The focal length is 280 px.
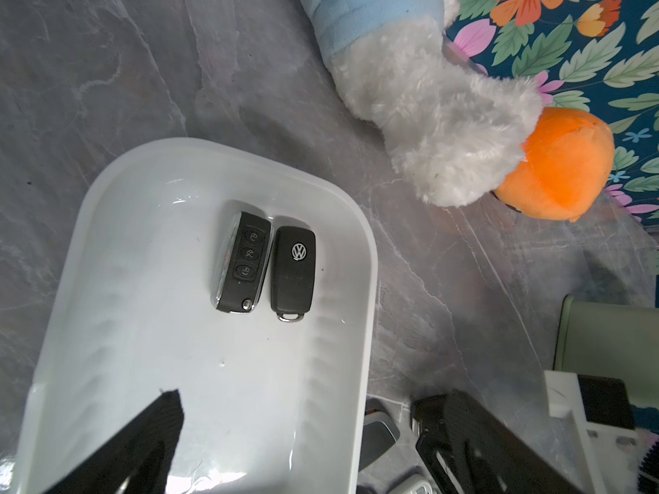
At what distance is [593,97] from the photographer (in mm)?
400

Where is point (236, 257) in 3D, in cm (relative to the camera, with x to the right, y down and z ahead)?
(-6.5, 0.7, 18.9)

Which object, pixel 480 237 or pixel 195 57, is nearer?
pixel 195 57

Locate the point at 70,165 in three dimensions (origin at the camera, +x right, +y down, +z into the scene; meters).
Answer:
(-0.164, -0.048, 0.168)

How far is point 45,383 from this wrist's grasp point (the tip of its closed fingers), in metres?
0.11

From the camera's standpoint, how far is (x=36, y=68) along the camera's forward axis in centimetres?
16.5

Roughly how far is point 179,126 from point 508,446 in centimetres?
23.8

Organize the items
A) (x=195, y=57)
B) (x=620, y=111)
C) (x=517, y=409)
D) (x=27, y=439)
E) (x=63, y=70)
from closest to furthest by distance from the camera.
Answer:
(x=27, y=439) → (x=63, y=70) → (x=195, y=57) → (x=517, y=409) → (x=620, y=111)

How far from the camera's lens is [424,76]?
0.575 ft

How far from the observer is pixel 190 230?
19.6 centimetres

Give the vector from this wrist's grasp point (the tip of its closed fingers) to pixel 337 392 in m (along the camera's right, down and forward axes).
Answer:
(0.009, 0.045, 0.099)

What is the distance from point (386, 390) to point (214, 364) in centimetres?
15.9

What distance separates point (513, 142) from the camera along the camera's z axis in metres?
0.15

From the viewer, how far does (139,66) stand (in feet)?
0.63

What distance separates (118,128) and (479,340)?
0.39 metres

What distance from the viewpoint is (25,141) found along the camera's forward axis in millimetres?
160

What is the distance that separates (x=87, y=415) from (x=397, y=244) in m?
0.27

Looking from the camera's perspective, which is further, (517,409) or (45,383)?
(517,409)

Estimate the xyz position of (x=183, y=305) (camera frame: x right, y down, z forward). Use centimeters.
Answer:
(-10.3, 3.9, 19.1)

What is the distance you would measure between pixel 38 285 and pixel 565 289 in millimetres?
591

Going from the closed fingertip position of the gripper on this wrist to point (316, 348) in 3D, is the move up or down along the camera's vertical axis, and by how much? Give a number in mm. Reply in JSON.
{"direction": "down", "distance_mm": 27}

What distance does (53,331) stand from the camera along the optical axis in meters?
0.11

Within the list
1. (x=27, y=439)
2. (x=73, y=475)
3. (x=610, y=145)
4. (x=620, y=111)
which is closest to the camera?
(x=73, y=475)

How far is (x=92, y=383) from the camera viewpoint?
0.16 metres

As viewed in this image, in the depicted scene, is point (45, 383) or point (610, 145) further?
point (610, 145)

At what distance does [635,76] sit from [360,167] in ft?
1.29

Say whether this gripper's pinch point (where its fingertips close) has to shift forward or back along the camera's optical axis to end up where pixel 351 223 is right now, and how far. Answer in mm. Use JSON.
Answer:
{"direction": "forward", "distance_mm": 99}
